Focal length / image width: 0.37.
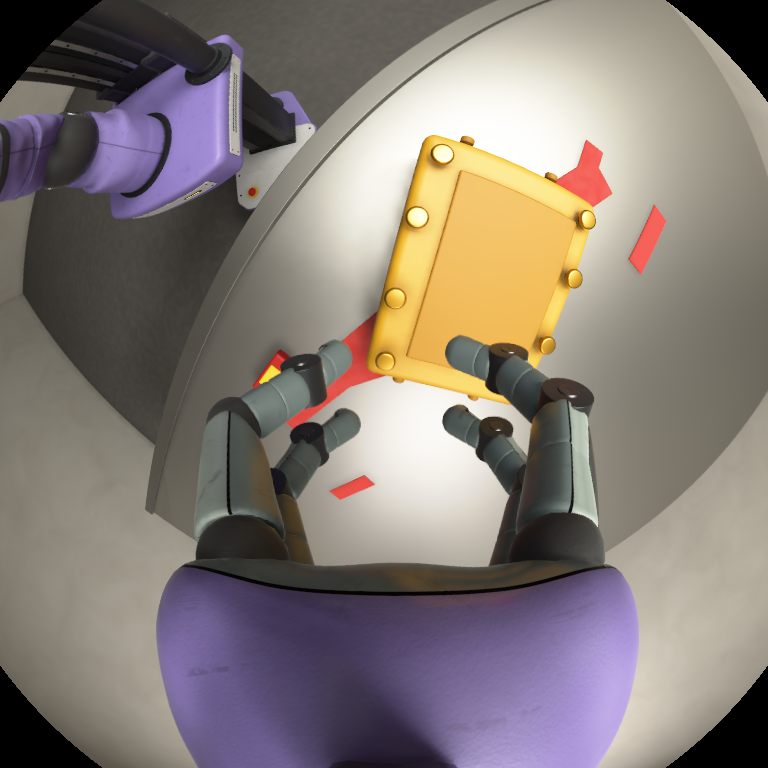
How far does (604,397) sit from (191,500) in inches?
59.81

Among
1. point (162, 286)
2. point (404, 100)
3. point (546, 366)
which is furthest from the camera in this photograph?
point (162, 286)

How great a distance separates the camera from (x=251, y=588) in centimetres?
2.9

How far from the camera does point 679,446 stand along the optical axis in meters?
0.72

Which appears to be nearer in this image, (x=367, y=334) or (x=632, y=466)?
(x=367, y=334)

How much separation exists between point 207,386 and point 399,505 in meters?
0.66

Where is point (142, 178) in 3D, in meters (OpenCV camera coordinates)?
(-0.388, -0.330, 0.257)

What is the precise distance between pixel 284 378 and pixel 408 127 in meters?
0.54

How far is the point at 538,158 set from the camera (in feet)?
1.23

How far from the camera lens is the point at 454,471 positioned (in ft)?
2.51

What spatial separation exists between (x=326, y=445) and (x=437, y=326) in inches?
13.16

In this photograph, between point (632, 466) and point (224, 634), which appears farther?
point (632, 466)

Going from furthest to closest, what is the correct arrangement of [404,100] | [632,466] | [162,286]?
[162,286] → [632,466] → [404,100]

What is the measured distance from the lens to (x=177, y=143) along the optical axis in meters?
0.25

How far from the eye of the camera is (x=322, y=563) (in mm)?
1106

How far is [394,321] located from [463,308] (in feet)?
0.35

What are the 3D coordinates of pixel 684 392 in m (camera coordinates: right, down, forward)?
(1.043, 0.030, 0.603)

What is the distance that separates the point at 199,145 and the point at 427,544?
128.7 centimetres

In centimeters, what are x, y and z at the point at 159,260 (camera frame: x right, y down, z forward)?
(-126.4, -69.5, 116.3)

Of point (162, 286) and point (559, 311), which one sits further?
point (162, 286)

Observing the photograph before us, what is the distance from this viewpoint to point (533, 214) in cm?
32.7

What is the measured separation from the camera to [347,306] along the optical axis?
552 mm

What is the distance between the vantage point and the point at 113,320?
133.4 cm
